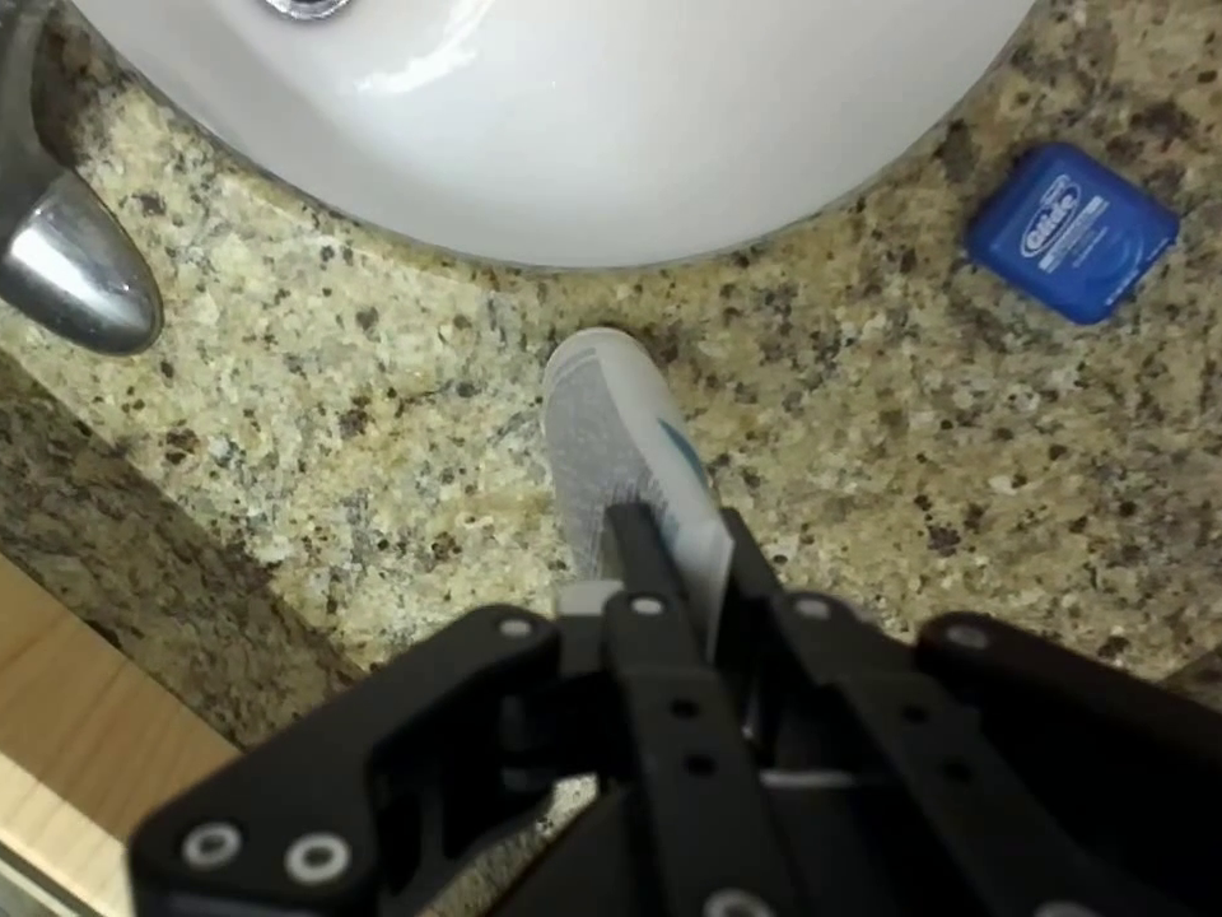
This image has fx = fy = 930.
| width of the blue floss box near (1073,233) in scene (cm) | 5.2 |
